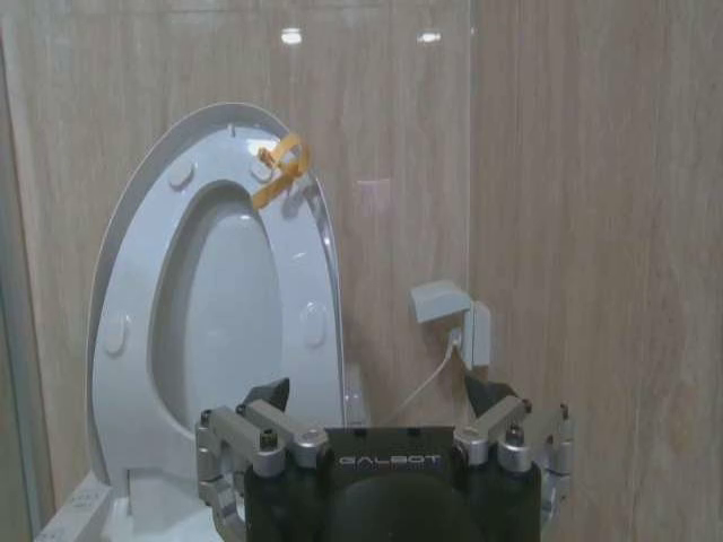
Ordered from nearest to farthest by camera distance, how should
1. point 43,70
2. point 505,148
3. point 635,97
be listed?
1. point 635,97
2. point 505,148
3. point 43,70

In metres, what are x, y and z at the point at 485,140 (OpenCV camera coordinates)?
(0.244, -0.211, 0.768)

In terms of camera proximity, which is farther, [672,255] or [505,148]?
[505,148]

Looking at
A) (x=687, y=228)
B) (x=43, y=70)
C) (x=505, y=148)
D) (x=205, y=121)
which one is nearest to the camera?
(x=687, y=228)

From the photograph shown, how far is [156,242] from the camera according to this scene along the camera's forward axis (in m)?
0.563

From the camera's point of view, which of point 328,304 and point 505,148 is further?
point 505,148

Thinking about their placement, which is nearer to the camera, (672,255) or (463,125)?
(672,255)

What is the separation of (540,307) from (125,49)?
3.111 feet

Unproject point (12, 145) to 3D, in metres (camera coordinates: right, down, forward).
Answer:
(-0.818, -0.224, 0.840)

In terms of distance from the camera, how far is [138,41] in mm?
822

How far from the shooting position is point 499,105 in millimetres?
692

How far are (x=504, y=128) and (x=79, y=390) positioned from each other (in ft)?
3.473

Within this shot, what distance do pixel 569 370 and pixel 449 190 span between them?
47.7 cm

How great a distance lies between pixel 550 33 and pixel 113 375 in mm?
726

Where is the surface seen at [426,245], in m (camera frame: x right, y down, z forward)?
(0.141, -0.054, 0.888)

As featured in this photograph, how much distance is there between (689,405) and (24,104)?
123.5 cm

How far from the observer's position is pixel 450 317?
806mm

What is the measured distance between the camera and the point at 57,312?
34.44 inches

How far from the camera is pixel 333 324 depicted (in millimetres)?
532

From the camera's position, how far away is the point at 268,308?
596 millimetres

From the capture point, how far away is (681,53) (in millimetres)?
312

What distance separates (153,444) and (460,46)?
0.848 m

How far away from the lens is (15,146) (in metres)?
0.841
